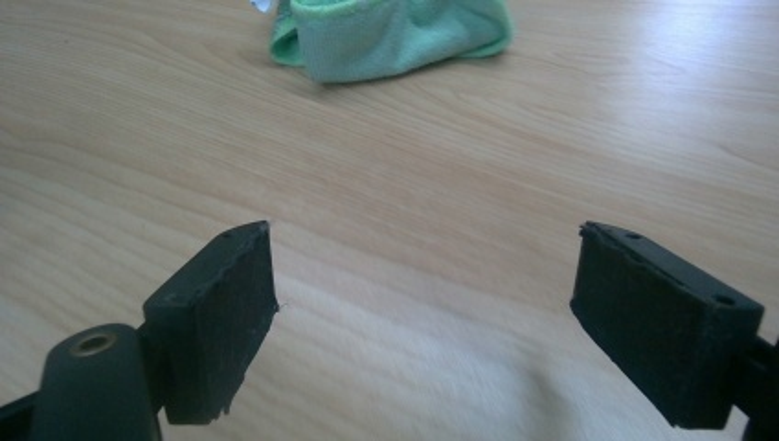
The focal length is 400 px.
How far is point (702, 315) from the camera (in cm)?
6.3
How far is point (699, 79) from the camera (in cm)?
19.1
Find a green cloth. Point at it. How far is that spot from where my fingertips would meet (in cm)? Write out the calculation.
Where the fingertips would meet: pixel (420, 243), depth ~ 11.2 cm
Green cloth: pixel (359, 41), depth ~ 20.0 cm
Forward = object depth - fingertip depth = 20.0 - 11.2 = 8.8 cm
Right of the fingertips ~ -2.4 cm
Down from the fingertips ~ -9.6 cm
Straight-line distance = sqrt(forward**2 + right**2 + down**2) = sqrt(8.8**2 + (-2.4)**2 + (-9.6)**2) = 13.2 cm
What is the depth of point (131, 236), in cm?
17.6
